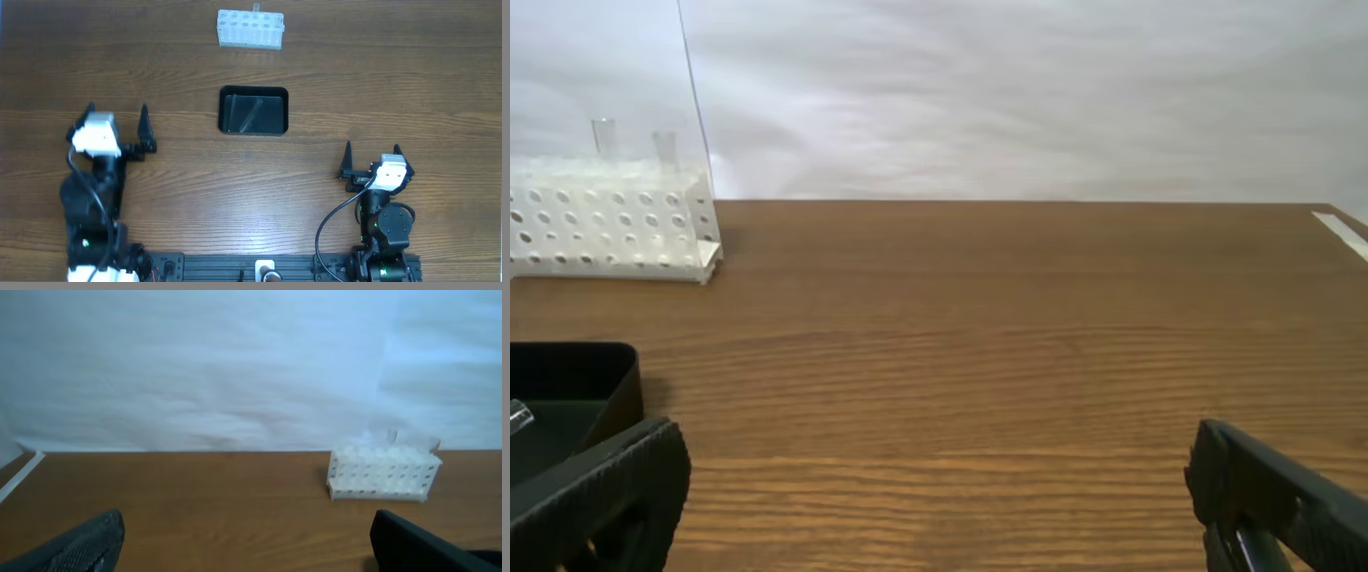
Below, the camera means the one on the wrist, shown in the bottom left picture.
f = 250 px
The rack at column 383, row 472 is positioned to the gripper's right.
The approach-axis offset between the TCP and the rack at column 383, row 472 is 31 centimetres.
